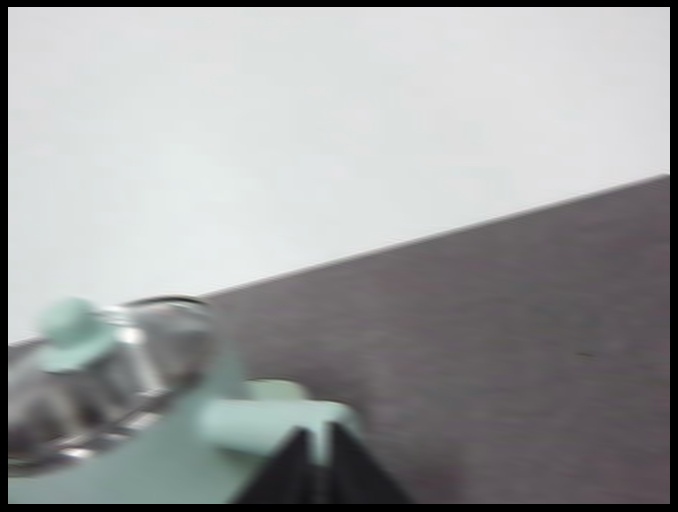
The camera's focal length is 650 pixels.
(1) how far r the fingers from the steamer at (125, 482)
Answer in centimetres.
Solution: 24.1 cm
